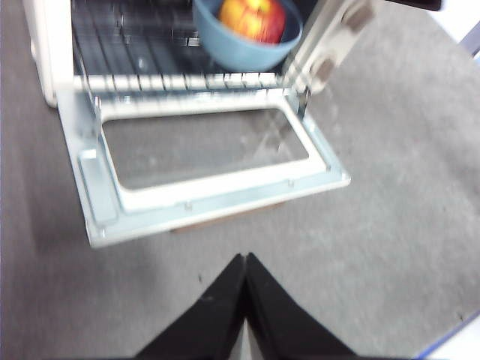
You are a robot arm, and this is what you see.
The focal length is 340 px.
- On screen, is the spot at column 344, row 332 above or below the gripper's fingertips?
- The spot at column 344, row 332 appears below the gripper's fingertips in the photo.
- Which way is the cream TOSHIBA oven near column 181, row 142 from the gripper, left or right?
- Pretty sure it's left.
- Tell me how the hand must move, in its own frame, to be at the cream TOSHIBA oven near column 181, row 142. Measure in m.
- Move 0.079 m to the left, 0.029 m down and 0.294 m forward.
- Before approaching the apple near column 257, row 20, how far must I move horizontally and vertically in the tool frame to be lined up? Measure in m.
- In the end effector's frame, pointing the fingers straight at the apple near column 257, row 20 calls for a shift of 0.012 m to the right and 0.105 m up.
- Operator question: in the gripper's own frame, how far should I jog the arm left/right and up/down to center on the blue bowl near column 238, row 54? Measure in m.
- To line the gripper up with the blue bowl near column 238, row 54 in its own frame, it should move 0.009 m to the left and 0.070 m up.
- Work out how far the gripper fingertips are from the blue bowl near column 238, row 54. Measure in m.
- 0.311 m from the fingertips.
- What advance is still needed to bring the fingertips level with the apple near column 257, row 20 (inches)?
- Something like 12.3 in.
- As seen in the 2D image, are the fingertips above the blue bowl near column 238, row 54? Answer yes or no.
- No.
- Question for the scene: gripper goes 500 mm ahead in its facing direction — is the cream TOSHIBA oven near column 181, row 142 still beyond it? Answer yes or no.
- No.
